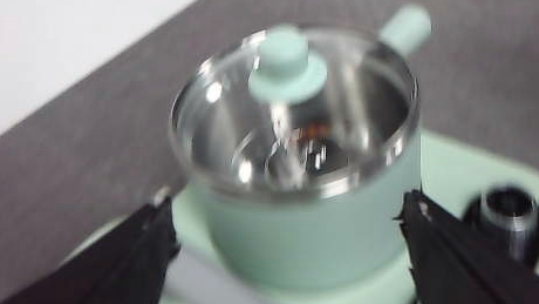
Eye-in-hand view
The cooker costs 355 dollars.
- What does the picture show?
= It shows a blurry close view of a mint green cooking pot with a see-through lid between two dark gripper fingers.
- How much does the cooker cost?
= The cooker costs 355 dollars.
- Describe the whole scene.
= A mint green pot with a clear lid, a round knob and a matching handle sits on a pale green base. Dark gripper fingers reach in from the lower edges, and a small black and silver object is at the right. The surface behind is dark grey, with a white area in the upper left corner, and the picture is blurry.
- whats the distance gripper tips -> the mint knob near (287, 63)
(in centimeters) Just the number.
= 19.0
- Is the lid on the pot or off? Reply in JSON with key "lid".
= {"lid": "on"}
